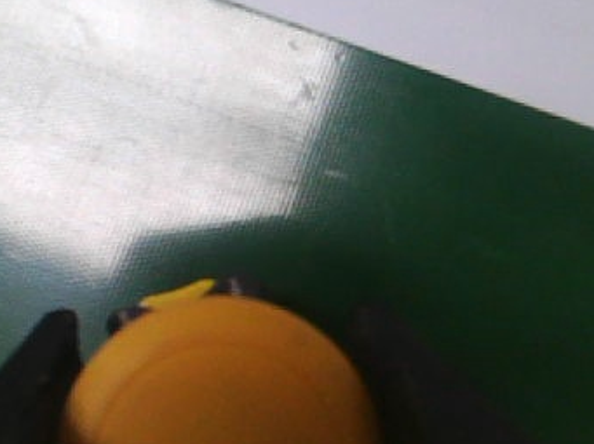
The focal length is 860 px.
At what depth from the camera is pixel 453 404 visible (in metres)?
0.091

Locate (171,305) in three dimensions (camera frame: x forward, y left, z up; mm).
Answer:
(99, 14, -10)

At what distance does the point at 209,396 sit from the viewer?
0.305ft

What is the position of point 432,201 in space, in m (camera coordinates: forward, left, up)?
(0.178, -0.027, 0.004)

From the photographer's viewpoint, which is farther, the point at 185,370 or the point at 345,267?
the point at 345,267

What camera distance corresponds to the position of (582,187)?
0.594 ft

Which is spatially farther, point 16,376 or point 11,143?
point 11,143

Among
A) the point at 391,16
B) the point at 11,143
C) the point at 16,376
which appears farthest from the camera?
the point at 391,16

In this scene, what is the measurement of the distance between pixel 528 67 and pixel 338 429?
186mm

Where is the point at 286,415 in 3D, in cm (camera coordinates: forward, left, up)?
(9.4, 0.1, -2.0)

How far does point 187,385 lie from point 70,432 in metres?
0.014

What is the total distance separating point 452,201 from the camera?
0.179 metres

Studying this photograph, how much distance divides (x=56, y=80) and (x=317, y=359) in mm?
101

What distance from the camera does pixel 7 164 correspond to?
0.171 m

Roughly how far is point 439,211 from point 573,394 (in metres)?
0.043

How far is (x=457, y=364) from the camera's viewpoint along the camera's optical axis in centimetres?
17.7

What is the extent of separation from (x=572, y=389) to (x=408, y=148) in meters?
0.056

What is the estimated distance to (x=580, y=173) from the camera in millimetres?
181

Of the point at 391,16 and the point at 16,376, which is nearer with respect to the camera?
the point at 16,376

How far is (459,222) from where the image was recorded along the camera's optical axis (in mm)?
178

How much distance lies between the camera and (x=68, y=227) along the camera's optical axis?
0.171 m

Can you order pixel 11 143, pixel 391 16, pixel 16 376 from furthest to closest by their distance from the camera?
pixel 391 16
pixel 11 143
pixel 16 376

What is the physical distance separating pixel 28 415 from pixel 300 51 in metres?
0.110
